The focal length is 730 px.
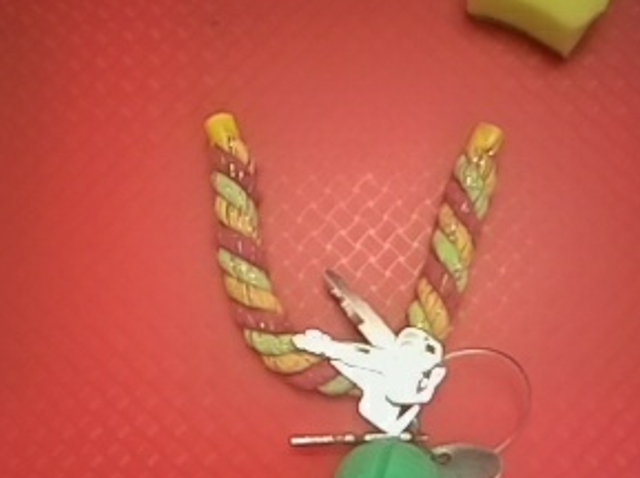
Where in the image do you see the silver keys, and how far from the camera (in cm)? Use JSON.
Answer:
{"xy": [388, 372], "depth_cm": 27.0}

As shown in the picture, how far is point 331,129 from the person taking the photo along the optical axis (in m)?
0.305

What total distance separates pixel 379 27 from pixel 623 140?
4.37 inches

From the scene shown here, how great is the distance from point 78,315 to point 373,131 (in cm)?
13.7

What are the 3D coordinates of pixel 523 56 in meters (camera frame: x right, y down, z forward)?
(0.084, -0.076, 0.312)

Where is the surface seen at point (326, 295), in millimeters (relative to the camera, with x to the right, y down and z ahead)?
(2, 22, 289)

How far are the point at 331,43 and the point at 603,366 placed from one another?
0.172m

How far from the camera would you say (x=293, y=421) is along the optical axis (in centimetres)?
27.8

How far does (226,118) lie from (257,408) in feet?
0.367

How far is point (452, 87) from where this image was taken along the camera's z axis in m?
0.309

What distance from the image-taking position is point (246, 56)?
31.2 centimetres

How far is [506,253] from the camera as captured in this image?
0.961ft

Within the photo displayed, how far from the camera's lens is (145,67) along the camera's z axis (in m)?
0.312

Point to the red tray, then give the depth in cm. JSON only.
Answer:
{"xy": [29, 85], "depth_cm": 31.1}

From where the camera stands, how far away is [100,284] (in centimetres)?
29.1

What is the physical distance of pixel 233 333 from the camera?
286 mm

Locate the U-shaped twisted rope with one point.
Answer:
(240, 273)
